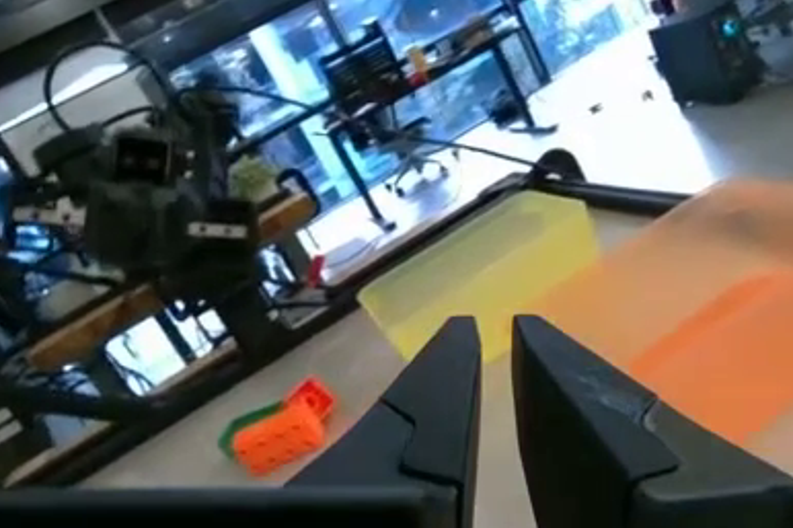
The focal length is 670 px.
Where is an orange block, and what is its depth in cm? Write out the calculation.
Pixel: (286, 436)
Edges: (237, 459), (320, 418)
Size in the image = √((320 − 237)² + (459 − 418)²) = 93 px
True size ≈ 7.2 cm
Distance from the camera = focal length × true size ÷ size in the image = 670 × 7.2 ÷ 93 = 51.9 cm
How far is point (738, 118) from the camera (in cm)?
314.0
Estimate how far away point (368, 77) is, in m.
4.27
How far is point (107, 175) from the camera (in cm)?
55.6
